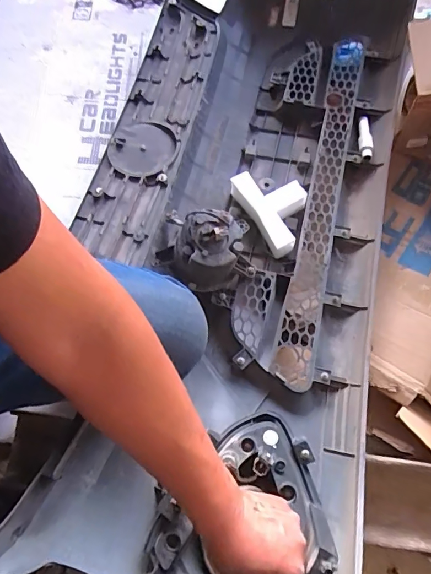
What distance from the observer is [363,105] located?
930 mm

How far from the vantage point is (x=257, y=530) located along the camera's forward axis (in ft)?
1.450

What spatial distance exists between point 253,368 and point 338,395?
14.3 cm

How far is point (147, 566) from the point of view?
51.2 cm

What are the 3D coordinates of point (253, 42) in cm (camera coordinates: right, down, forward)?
(8.9, -57.2, 101.0)

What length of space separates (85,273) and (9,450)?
0.561 metres

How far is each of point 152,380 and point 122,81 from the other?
87.4cm

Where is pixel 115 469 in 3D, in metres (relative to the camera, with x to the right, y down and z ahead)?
(-0.136, 0.247, 0.587)

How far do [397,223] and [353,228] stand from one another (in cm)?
12.2

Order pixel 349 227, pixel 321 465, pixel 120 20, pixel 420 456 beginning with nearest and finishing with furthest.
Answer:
pixel 321 465
pixel 420 456
pixel 349 227
pixel 120 20

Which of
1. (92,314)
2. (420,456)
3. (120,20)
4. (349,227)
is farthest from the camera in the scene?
(120,20)

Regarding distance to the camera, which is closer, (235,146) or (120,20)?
(235,146)

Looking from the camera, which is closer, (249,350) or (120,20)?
(249,350)

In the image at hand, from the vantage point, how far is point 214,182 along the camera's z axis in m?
0.893

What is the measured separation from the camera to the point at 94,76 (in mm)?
1008

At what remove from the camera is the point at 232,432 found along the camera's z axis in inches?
23.65

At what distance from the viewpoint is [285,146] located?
95.4 cm

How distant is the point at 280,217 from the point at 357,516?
51.1 centimetres

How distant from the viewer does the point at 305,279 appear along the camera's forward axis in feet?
2.656

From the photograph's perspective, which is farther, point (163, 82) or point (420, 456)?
point (163, 82)

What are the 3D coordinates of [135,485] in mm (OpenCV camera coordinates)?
(-107, 266, 580)

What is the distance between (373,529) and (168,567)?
1.177 ft

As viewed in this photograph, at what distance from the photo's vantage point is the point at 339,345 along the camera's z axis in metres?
0.743
